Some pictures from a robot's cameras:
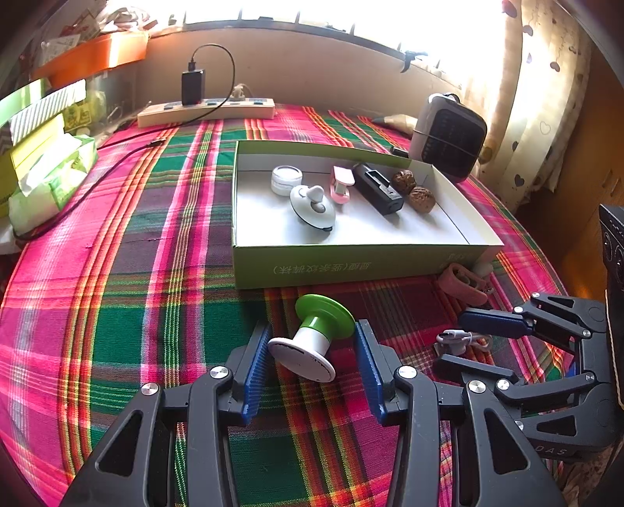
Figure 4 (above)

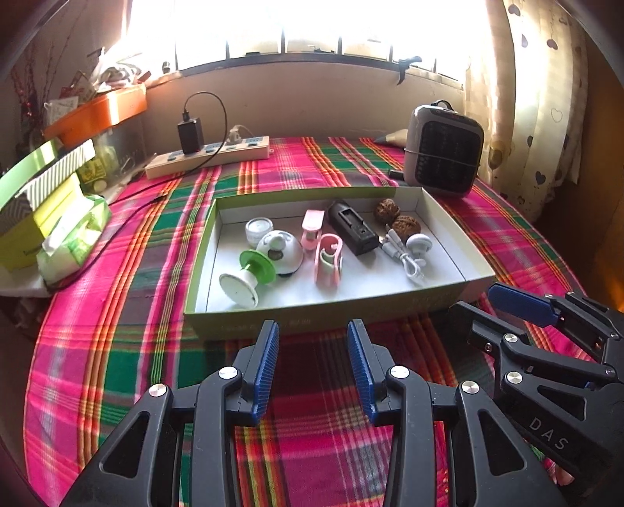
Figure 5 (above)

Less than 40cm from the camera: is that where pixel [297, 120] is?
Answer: no
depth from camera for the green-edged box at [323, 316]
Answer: 15.1cm
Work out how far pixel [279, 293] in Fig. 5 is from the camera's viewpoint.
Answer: 19.0cm
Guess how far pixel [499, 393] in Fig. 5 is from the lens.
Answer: 6.1cm
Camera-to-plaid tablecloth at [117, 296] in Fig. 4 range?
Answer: 11.6cm
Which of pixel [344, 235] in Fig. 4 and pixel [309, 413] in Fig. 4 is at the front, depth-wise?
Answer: pixel [309, 413] in Fig. 4
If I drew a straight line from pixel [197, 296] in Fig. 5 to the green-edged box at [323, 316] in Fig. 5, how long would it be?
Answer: 9.1cm
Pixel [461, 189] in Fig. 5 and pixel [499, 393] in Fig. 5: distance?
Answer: 32.5cm
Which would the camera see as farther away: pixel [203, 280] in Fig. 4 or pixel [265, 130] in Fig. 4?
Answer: pixel [265, 130] in Fig. 4
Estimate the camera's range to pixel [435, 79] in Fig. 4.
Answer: 47.6cm
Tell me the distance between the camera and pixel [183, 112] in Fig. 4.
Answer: 30.5cm
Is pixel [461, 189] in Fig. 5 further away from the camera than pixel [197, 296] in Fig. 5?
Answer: yes
